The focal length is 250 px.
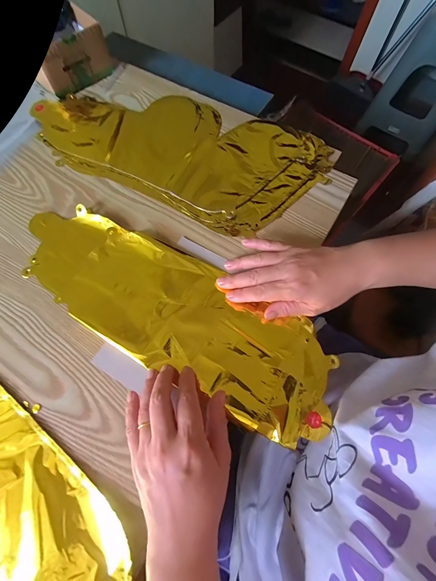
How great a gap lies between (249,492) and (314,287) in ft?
0.961

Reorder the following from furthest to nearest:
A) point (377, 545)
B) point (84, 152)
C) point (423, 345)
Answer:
point (423, 345), point (84, 152), point (377, 545)

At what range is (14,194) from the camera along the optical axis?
384 mm

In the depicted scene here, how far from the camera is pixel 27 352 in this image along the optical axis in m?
0.296

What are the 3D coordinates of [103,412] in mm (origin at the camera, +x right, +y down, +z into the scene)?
(-123, 131, 273)

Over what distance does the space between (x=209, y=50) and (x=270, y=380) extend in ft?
4.942

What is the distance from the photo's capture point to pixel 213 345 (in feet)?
0.952

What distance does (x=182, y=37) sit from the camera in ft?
3.693

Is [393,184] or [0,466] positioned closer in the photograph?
[0,466]

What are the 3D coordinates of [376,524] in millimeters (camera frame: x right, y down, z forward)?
(105, 154, 167)

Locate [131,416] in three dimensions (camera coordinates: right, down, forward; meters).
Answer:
(-0.082, 0.120, 0.242)

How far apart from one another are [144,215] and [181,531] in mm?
346

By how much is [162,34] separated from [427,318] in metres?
1.488

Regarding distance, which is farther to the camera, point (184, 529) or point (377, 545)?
point (184, 529)

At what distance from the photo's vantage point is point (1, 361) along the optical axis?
0.292 m

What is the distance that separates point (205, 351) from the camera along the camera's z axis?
288 millimetres

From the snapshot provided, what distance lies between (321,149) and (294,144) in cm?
4.5

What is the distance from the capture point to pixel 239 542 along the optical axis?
13.29 inches

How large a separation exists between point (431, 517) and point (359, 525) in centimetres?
4.5

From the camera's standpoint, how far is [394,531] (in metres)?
0.162

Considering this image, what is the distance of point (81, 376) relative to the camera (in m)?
0.286

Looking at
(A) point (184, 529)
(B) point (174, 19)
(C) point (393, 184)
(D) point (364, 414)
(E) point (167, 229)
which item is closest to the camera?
(A) point (184, 529)

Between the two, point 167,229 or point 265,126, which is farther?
point 265,126
